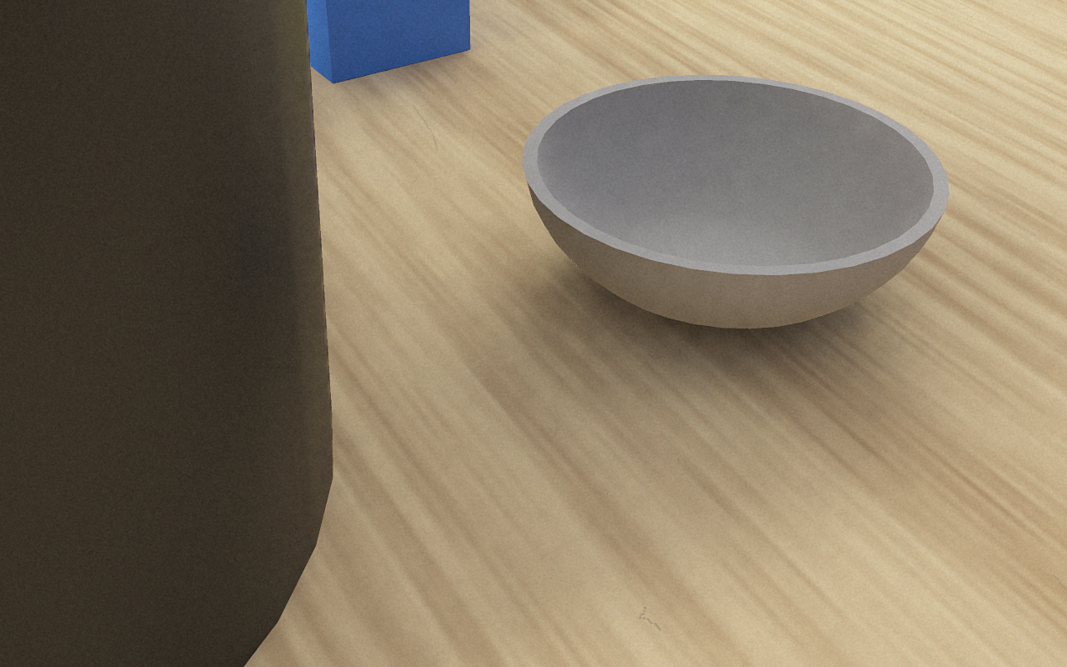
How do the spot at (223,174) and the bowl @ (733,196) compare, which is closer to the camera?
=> The spot at (223,174)
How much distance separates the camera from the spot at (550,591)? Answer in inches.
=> 8.1 in
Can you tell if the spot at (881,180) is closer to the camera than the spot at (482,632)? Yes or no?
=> No
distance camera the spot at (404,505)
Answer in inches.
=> 8.7 in
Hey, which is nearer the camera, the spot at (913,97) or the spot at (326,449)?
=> The spot at (326,449)
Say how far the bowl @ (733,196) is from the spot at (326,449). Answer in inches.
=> 5.0 in
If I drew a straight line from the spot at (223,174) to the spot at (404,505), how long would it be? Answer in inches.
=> 3.3 in
